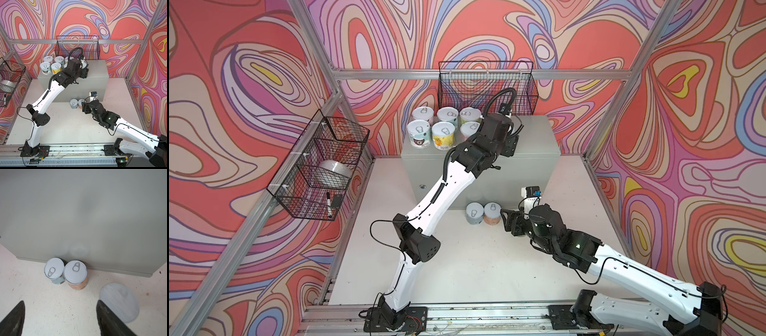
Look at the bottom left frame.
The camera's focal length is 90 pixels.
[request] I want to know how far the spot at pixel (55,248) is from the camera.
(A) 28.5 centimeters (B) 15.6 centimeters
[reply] A
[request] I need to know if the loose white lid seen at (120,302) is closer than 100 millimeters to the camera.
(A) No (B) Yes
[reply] A
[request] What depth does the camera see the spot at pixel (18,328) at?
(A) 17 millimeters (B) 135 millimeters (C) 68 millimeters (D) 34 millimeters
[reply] C
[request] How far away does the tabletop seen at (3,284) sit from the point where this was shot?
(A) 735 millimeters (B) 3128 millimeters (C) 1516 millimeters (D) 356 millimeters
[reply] D
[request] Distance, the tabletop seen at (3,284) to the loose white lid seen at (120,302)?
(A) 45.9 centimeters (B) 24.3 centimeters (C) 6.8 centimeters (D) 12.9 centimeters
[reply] A
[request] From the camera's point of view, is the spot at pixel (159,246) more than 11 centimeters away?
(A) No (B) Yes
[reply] B
